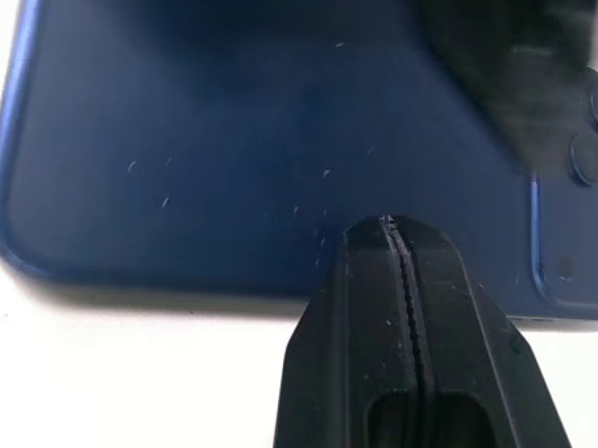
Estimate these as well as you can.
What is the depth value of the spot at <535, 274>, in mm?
Around 134 mm.
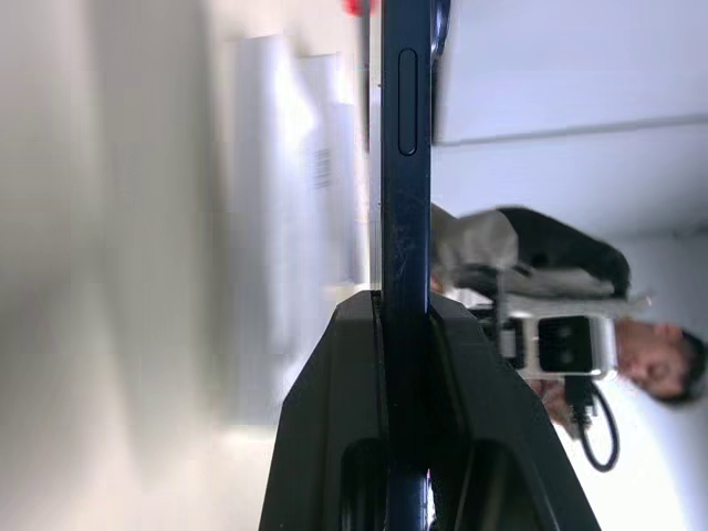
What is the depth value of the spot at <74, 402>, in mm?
Around 100 mm.
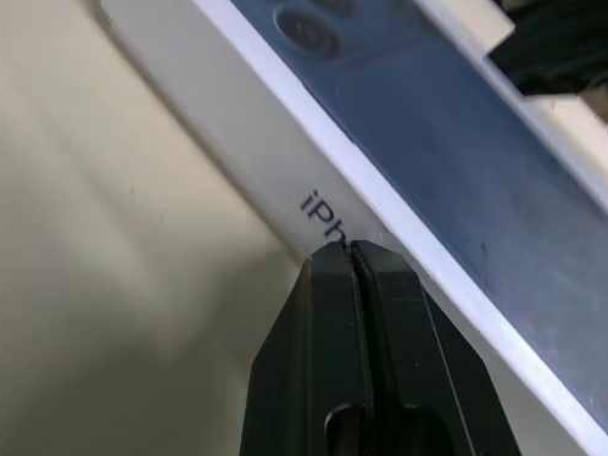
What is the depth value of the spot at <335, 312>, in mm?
Around 68 mm.
